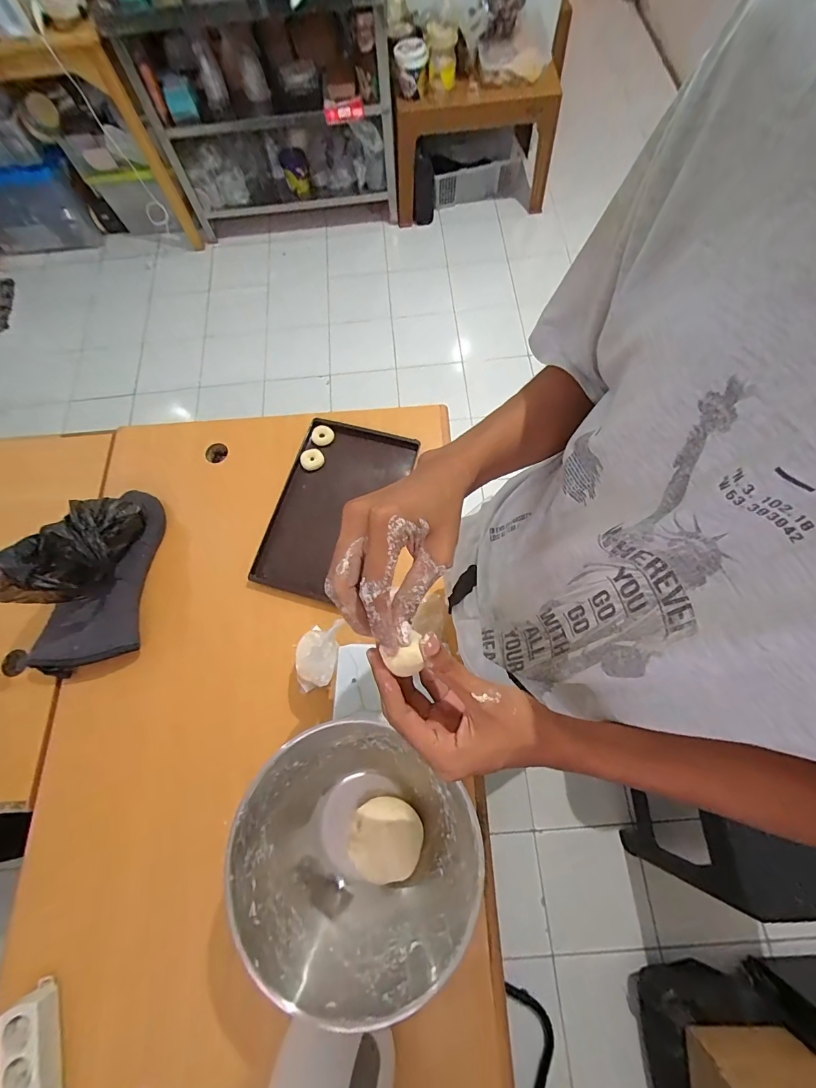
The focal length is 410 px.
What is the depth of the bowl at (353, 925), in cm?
47.4
